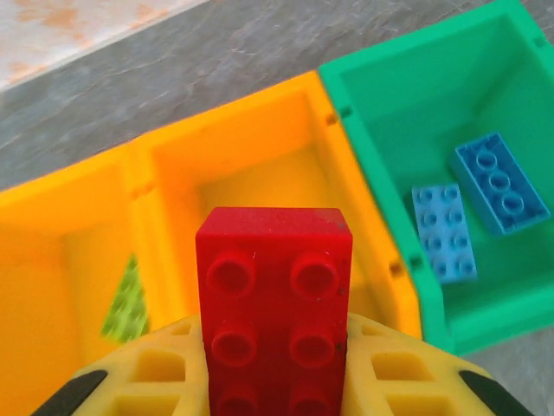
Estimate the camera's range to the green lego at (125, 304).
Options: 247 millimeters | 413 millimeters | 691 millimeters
247 millimeters
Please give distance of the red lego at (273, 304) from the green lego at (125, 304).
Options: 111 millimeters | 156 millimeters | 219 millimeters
219 millimeters
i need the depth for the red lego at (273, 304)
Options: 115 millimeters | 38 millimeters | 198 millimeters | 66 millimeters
66 millimeters
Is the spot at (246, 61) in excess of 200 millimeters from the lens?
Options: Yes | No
Yes
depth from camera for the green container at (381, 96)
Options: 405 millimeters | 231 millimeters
231 millimeters
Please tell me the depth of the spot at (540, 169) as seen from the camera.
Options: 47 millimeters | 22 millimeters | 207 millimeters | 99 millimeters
207 millimeters
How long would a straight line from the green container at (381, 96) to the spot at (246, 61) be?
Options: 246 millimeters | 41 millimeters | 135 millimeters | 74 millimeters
135 millimeters
